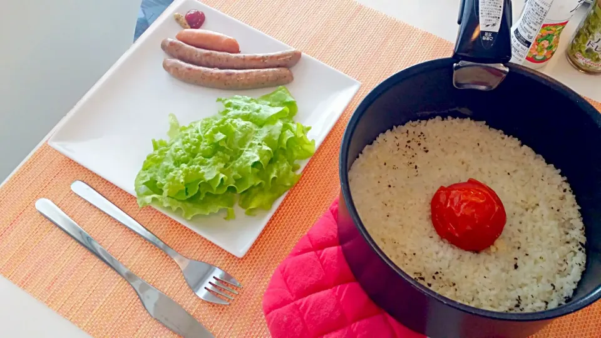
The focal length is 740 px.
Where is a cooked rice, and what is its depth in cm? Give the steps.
Pixel: (521, 190)
Edges: (364, 153), (580, 276)
Apparent size = √((580 - 364)² + (276 - 153)²) = 249 px
Actual size ≈ 19.1 cm
Distance from the camera = focal length · actual size / apparent size = 740 · 19.1 / 249 = 56.8 cm
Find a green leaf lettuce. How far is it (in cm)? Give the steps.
Pixel: (228, 158)
Edges: (136, 193), (309, 127)
Apparent size = √((309 - 136)² + (193 - 127)²) = 185 px
Actual size ≈ 15.7 cm
Distance from the camera = focal length · actual size / apparent size = 740 · 15.7 / 185 = 62.8 cm
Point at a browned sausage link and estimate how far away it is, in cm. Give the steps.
Pixel: (228, 58)
Edges: (164, 52), (297, 62)
Apparent size = √((297 - 164)² + (62 - 52)²) = 133 px
Actual size ≈ 12.5 cm
Distance from the camera = focal length · actual size / apparent size = 740 · 12.5 / 133 = 69.5 cm
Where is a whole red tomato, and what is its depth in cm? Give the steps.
Pixel: (468, 215)
Edges: (432, 197), (502, 231)
Apparent size = √((502 - 432)² + (231 - 197)²) = 78 px
Actual size ≈ 5.7 cm
Distance from the camera = focal length · actual size / apparent size = 740 · 5.7 / 78 = 54.1 cm
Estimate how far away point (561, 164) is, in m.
0.58
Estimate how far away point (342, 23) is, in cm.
74.7
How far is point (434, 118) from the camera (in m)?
0.60
